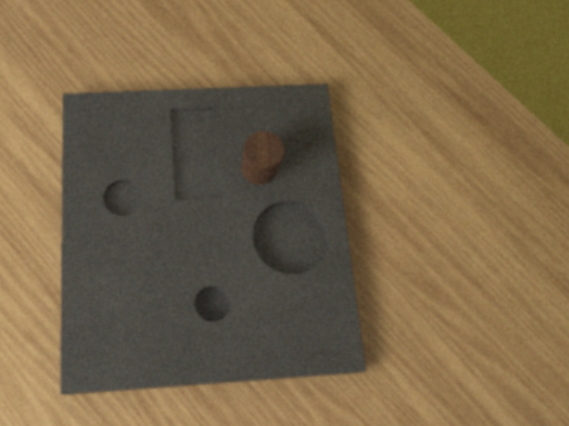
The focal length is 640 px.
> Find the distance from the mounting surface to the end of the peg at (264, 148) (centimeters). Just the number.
3.3
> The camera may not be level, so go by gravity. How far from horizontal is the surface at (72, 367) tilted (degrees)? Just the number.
0
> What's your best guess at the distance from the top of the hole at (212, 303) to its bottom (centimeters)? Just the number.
1.1
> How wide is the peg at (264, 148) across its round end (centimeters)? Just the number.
2.7
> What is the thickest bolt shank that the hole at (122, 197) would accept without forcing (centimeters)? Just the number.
2.7
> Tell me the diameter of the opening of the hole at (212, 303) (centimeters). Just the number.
2.5
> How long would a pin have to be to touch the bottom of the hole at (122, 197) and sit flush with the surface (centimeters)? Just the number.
0.6
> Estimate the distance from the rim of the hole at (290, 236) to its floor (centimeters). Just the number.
1.0
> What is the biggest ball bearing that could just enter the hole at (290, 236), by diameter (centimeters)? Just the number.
5.4
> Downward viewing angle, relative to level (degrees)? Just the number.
70
